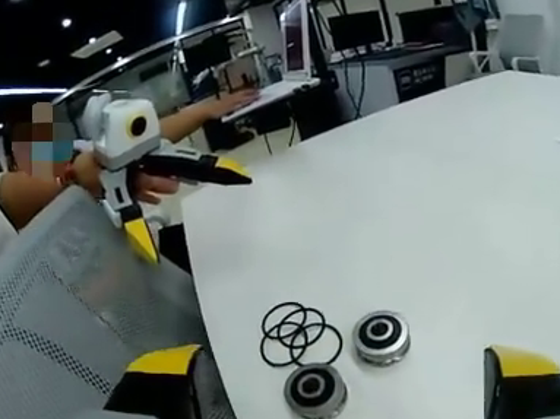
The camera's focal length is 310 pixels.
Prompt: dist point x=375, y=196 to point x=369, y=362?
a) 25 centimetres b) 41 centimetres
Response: a) 25 centimetres

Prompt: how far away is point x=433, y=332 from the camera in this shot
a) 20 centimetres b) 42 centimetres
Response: a) 20 centimetres

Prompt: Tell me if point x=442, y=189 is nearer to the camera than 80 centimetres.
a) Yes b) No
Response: a) Yes

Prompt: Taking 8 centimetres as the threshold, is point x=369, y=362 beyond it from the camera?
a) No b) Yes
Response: b) Yes

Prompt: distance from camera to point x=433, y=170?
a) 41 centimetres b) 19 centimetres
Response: a) 41 centimetres

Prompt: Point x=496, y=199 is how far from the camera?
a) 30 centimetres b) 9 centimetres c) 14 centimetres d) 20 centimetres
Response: a) 30 centimetres

